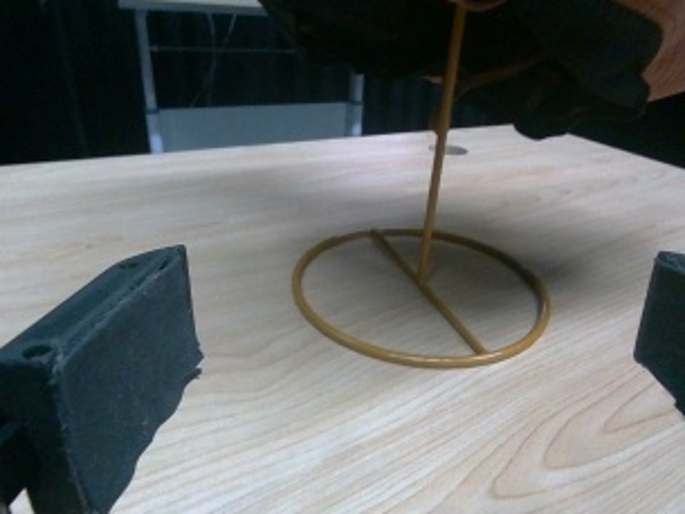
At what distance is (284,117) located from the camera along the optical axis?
1830 mm

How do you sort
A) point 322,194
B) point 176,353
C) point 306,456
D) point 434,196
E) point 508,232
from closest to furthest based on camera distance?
point 176,353, point 306,456, point 434,196, point 508,232, point 322,194

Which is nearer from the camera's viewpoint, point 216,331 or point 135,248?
point 216,331

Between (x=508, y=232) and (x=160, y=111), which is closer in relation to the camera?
(x=508, y=232)

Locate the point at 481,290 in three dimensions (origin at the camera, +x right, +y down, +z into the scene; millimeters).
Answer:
(90, 22, 308)

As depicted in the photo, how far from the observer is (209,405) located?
0.713ft

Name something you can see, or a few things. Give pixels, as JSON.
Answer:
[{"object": "gold wire stand", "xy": [423, 290]}]

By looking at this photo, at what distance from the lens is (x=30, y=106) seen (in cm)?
151.9

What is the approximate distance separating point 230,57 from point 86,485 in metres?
1.97

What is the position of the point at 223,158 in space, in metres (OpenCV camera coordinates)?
(-0.128, -0.107, 0.534)

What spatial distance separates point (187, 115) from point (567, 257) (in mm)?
1574

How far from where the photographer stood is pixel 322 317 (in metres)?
0.28

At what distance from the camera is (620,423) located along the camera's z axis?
21.3 cm

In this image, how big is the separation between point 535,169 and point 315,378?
42.1 cm

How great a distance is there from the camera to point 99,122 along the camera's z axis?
69.11 inches

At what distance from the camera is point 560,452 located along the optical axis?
19.8 cm

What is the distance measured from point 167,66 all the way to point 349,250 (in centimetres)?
167.0

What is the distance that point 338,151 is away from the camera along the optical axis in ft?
1.90
